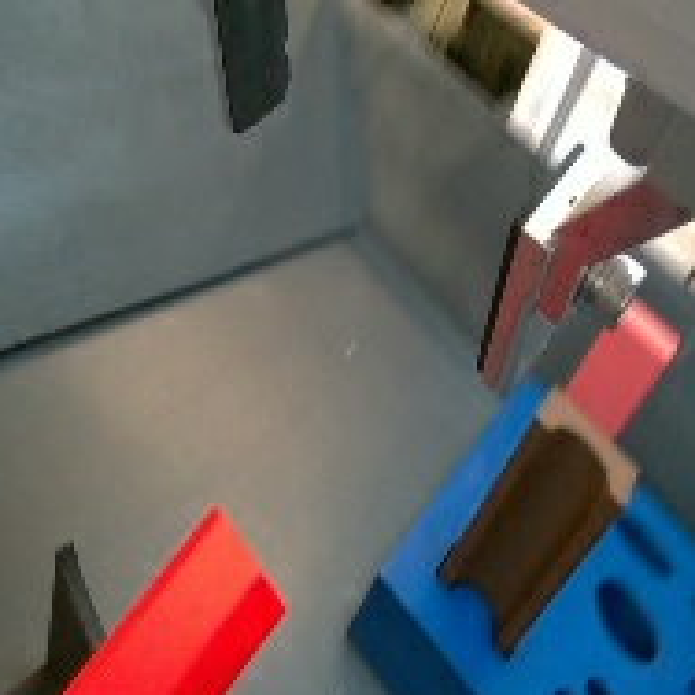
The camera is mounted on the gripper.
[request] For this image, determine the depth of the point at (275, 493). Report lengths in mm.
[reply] 378 millimeters.
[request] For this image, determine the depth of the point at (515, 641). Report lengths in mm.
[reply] 305 millimeters.
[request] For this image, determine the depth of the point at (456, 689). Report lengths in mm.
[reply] 298 millimeters.
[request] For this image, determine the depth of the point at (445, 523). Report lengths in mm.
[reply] 350 millimeters.
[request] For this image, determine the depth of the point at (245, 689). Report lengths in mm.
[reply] 300 millimeters.
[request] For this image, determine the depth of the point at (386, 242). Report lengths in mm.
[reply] 608 millimeters.
